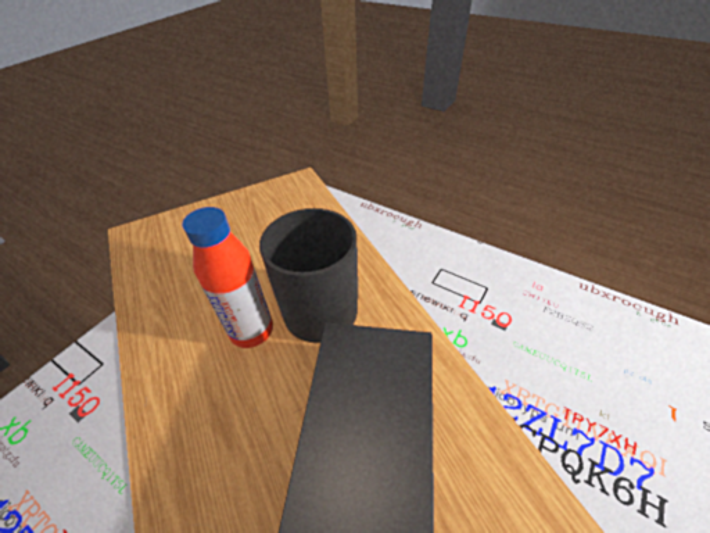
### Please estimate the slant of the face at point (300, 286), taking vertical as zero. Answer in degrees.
0 degrees

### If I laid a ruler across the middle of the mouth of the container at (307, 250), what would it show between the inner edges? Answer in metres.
0.074 m

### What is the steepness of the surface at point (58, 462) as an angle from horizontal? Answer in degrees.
0 degrees

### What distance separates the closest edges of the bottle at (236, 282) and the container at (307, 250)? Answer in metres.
0.008 m

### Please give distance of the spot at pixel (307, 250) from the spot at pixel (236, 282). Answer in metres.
0.093 m

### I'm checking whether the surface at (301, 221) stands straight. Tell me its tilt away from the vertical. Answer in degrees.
0 degrees

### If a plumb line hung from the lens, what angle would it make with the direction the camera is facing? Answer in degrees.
43 degrees

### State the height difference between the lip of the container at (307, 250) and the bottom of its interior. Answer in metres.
0.098 m

